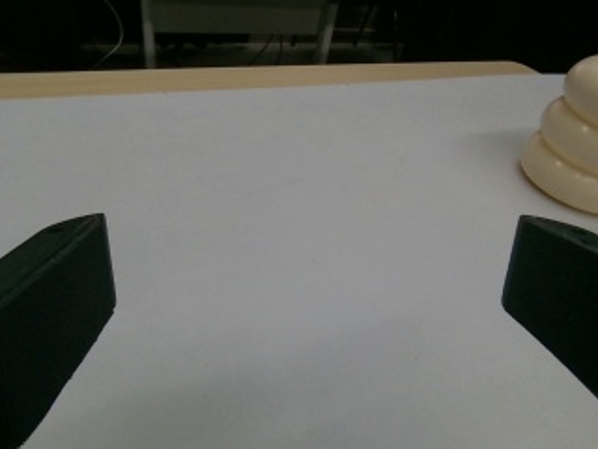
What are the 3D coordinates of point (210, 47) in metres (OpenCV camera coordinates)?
(-0.458, -0.909, 2.064)

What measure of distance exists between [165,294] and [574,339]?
0.609 feet

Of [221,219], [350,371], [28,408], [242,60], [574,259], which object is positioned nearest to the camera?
[28,408]

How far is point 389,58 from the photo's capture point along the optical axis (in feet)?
7.824

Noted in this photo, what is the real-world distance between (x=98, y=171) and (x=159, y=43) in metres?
1.921

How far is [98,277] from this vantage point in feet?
0.262

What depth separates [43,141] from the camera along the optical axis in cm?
29.5

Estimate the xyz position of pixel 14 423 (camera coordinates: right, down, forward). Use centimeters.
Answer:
(-4.3, 3.0, 5.9)

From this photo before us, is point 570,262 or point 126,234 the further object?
point 126,234

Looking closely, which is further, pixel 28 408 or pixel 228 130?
pixel 228 130

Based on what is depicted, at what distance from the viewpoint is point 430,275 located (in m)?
0.261

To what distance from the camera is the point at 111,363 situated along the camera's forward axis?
0.184 meters

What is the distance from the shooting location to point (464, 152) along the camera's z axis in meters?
0.388

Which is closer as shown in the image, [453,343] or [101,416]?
[101,416]

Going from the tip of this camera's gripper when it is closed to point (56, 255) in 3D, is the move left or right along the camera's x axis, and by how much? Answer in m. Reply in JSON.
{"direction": "left", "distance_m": 0.048}

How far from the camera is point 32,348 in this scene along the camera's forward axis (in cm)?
6.2

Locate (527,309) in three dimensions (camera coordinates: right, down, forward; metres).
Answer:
(0.052, 0.019, 0.094)

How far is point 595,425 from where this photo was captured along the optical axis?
0.672ft

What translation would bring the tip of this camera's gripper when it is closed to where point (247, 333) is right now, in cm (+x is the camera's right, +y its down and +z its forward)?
(-3.2, 5.4, 9.7)

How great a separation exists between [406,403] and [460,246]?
13.1 cm

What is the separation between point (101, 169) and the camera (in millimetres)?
283

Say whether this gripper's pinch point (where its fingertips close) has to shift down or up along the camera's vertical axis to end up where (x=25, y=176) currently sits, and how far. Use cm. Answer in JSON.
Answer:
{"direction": "up", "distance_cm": 3.4}

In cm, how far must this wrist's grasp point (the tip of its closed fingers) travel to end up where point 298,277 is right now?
13.3

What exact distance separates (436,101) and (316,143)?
0.609 ft

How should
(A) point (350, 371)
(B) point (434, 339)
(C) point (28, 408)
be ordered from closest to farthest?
(C) point (28, 408) → (A) point (350, 371) → (B) point (434, 339)

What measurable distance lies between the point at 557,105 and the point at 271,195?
0.247 metres

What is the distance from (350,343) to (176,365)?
8.9 cm
